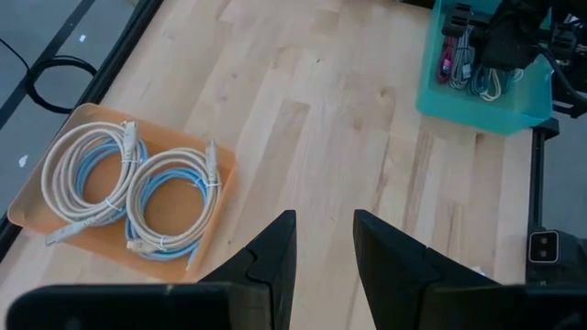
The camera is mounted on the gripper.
Q: So how far away from us is the spot at pixel <256, 96> in this picture (cm)?
A: 51.7
Q: Please verify whether the lens is less than 100 cm from the spot at pixel <530, 89>. Answer yes or no.
A: Yes
Q: Can you tell me which is farther away, the spot at pixel <340, 38> or the spot at pixel <4, 132>?
A: spot at pixel <4, 132>
Q: How far back from the lens is the spot at pixel <17, 155> (cm)?
A: 138.3
Q: the depth at the spot at pixel <49, 221> (cm)?
A: 39.4
Q: What depth does the camera see the spot at pixel <206, 175> at (cm)?
A: 40.7
